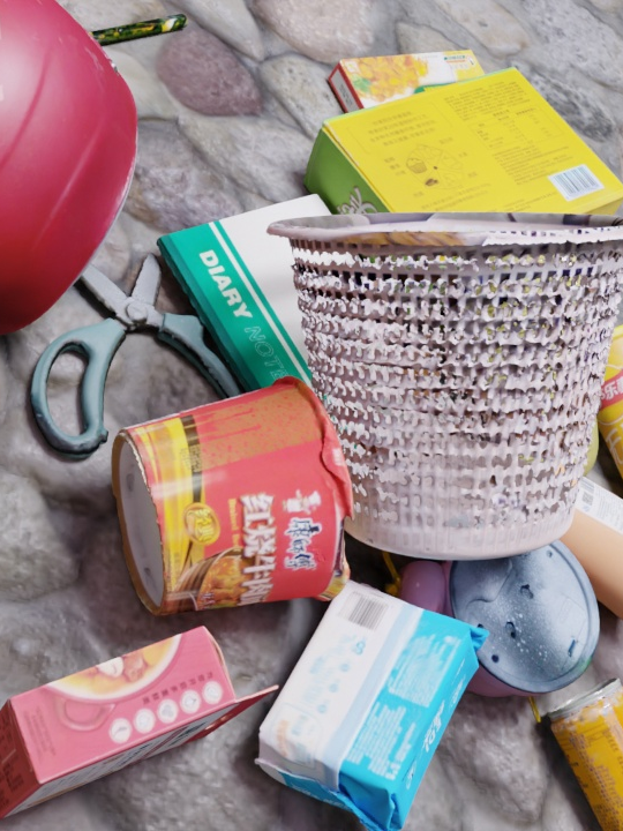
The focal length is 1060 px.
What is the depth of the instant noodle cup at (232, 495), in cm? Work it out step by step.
Endpoints: (113, 492), (352, 492)
Actual size ≈ 14.0 cm
Size in pixels = 352 - 113 = 239 px
Depth = focal length * actual size / size in pixels = 1060 * 14.0 / 239 = 62.1 cm
